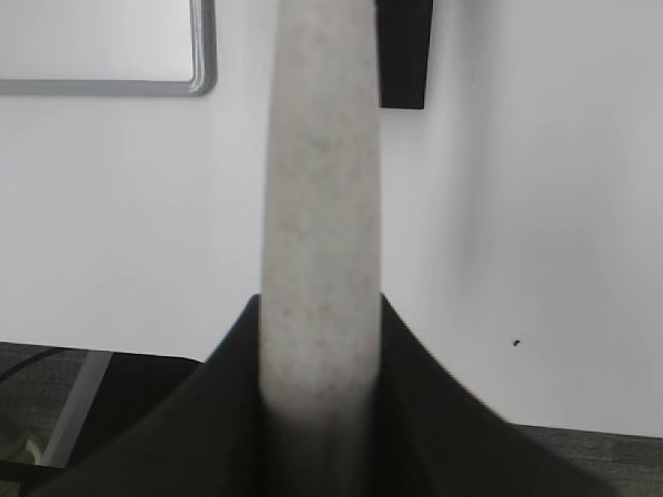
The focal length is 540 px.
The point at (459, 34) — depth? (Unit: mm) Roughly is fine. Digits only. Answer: 279
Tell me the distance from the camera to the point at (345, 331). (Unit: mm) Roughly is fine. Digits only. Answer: 83
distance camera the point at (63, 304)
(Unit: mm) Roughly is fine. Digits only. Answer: 346
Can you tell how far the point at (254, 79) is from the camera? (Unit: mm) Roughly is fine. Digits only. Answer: 295
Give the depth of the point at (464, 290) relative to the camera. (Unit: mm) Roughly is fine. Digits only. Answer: 321
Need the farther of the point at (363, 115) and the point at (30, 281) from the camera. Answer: point at (30, 281)
